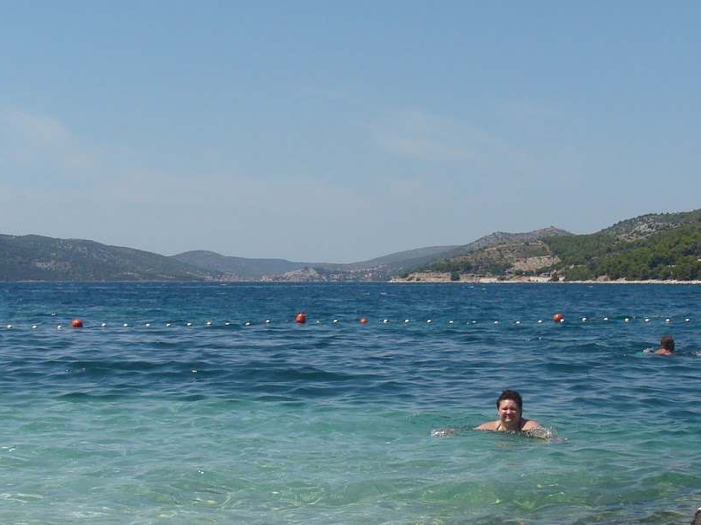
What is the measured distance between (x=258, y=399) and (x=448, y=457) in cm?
666

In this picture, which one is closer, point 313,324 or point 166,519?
point 166,519

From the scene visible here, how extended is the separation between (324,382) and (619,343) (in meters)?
15.5

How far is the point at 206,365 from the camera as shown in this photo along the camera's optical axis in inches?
965

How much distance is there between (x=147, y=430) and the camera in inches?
564

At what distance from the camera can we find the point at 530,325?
4449cm

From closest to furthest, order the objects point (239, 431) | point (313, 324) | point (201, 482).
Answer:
point (201, 482)
point (239, 431)
point (313, 324)

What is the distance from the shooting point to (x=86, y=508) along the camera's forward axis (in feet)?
31.4

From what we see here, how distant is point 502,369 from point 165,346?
41.9 ft

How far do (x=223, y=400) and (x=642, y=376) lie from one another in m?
9.78

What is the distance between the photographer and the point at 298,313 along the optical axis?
2291 inches

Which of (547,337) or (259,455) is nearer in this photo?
(259,455)

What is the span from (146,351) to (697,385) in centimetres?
1730

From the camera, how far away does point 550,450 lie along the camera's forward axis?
12.2m

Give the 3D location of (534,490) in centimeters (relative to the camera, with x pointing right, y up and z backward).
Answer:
(204, -254, -1003)

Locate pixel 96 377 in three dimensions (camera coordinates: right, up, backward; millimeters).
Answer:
(-5702, -2635, -21537)

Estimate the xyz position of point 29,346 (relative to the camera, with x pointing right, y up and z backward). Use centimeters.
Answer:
(-1058, -283, -3187)

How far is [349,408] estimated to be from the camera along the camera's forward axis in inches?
654

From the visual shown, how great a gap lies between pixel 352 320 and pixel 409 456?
38359 mm

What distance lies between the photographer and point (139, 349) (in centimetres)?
3035

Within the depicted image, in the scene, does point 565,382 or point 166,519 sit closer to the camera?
point 166,519

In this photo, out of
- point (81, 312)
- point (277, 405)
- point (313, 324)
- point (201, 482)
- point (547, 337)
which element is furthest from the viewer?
point (81, 312)

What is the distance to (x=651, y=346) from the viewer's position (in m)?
30.3
